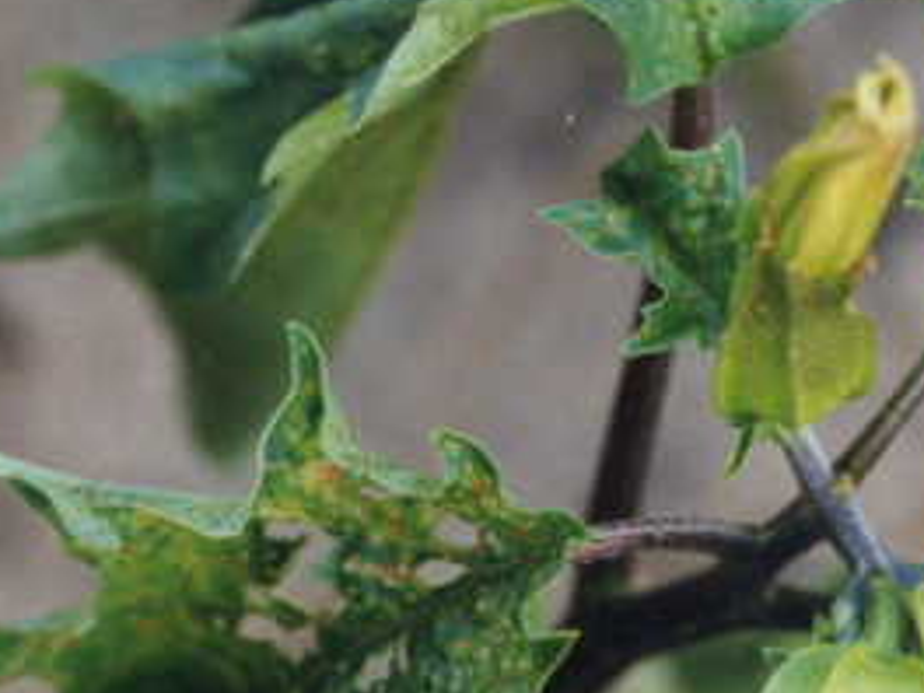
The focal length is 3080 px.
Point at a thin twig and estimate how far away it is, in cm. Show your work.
Position in the image: (638, 383)
Opposite edges: (586, 600), (701, 85)
Span in pixels = sqrt((701 - 586)**2 + (600 - 85)**2) = 528 px
True span ~ 4.0 cm
Depth = focal length * true span / span in pixels = 3080 * 4.0 / 528 = 23.3 cm
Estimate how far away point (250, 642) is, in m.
0.220
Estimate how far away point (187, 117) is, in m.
0.243
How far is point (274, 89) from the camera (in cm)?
24.3
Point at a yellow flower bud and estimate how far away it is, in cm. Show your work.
Position in the image: (841, 176)
Opposite edges: (796, 267), (897, 68)
Span in pixels = sqrt((897 - 796)**2 + (267 - 68)**2) = 223 px
True span ~ 1.4 cm
Depth = focal length * true span / span in pixels = 3080 * 1.4 / 223 = 19.3 cm
